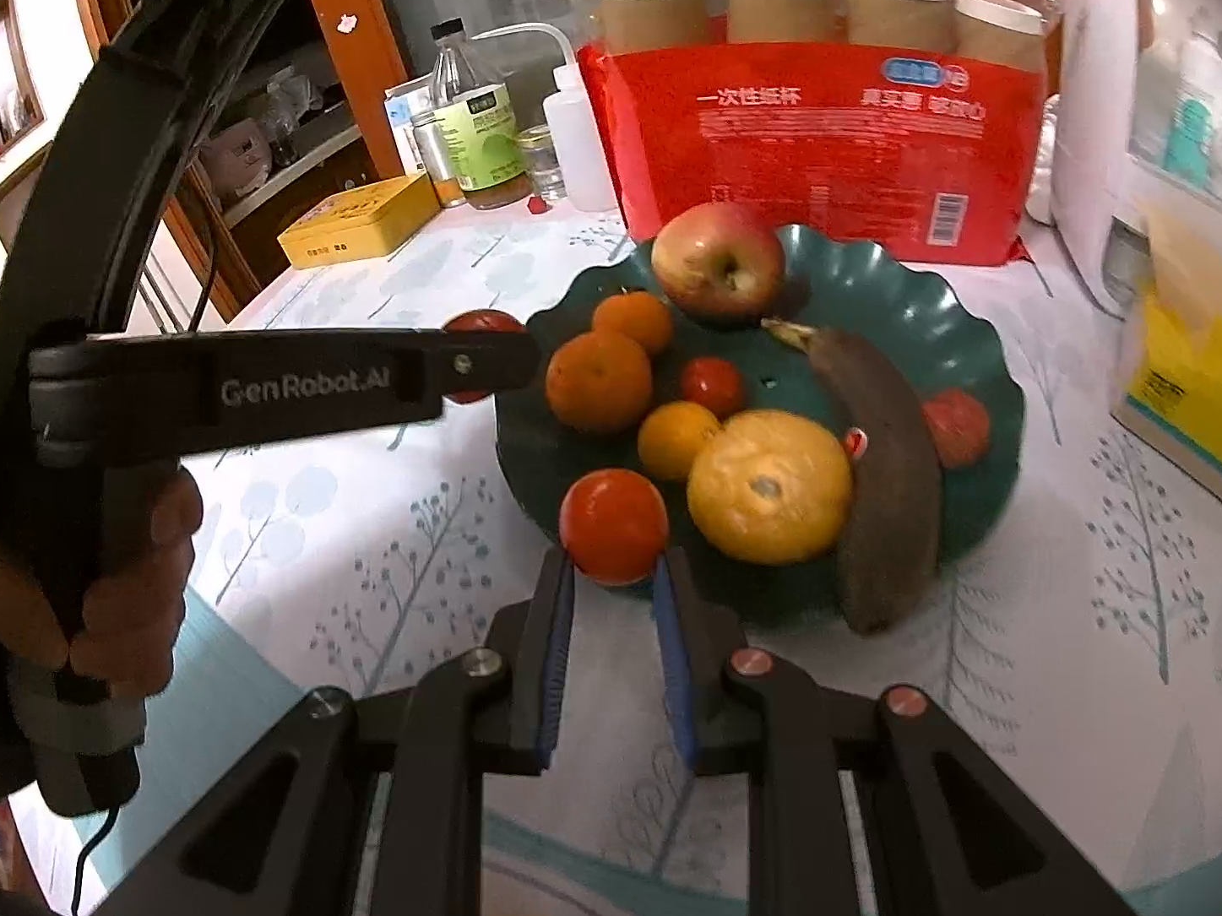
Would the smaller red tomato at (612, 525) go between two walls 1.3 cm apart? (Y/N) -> N
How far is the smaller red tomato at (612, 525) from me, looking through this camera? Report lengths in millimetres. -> 114 mm
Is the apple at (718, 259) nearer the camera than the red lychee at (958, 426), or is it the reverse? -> The red lychee
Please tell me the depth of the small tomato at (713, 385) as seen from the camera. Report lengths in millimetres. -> 210 mm
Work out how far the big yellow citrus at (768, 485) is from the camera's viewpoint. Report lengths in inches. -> 5.9 in
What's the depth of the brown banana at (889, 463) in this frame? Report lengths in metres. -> 0.154 m
